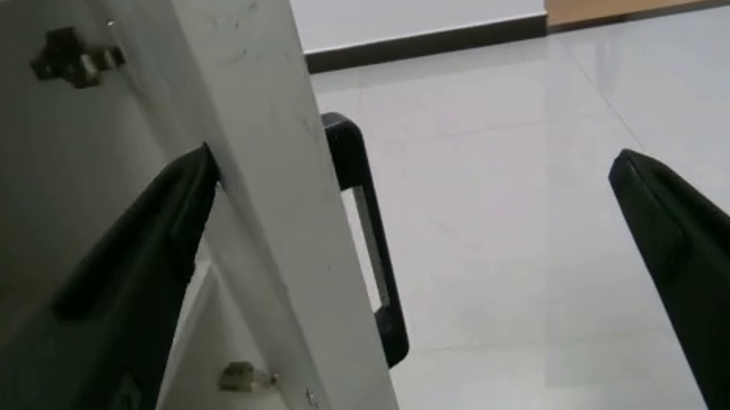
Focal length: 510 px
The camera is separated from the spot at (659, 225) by 0.10 metres.
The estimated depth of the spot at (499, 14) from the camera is 1.58 metres.
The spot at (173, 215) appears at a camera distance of 0.10 metres.
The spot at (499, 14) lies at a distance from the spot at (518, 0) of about 0.07 metres.
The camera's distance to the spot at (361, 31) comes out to 1.59 metres.
